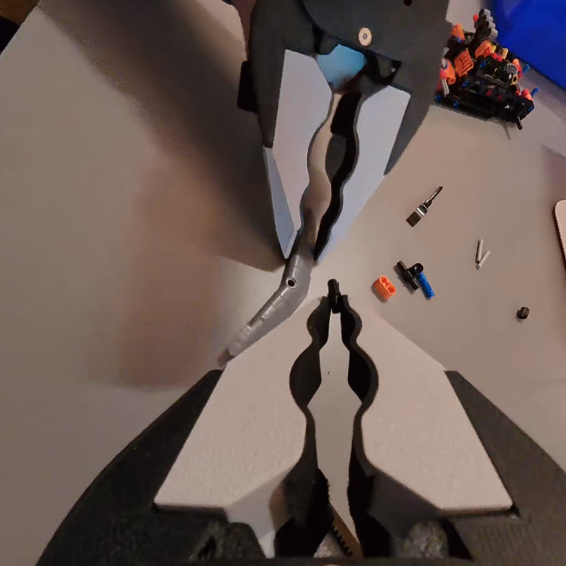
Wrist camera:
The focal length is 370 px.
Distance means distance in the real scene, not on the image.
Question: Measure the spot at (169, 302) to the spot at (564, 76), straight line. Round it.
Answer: I'd say 0.58 metres.

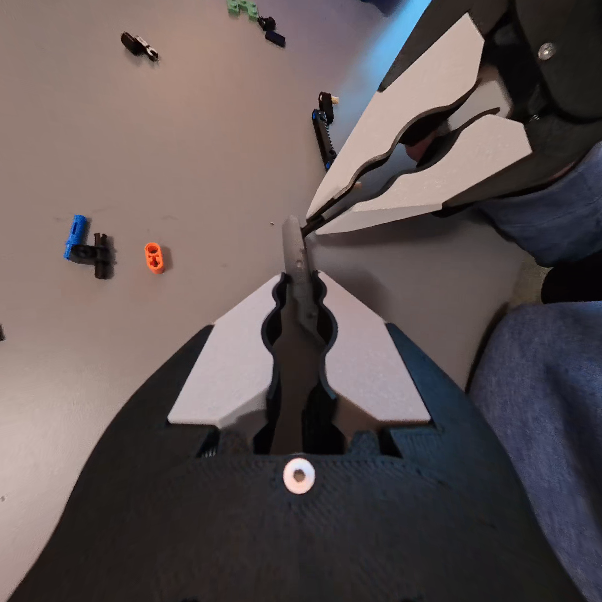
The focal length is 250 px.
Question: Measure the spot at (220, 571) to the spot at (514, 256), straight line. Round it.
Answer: I'd say 0.33 metres.

